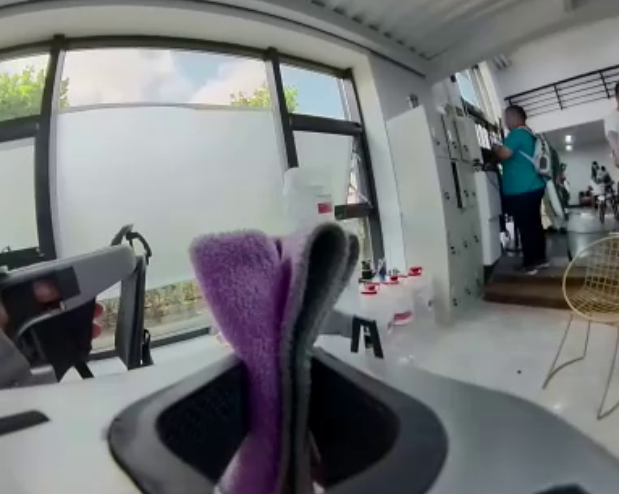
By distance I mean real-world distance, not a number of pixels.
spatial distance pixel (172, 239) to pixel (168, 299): 0.41 m.
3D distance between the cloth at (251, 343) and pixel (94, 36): 2.25 m.
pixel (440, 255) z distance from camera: 1.93 m.
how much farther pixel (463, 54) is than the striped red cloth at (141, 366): Not in view.
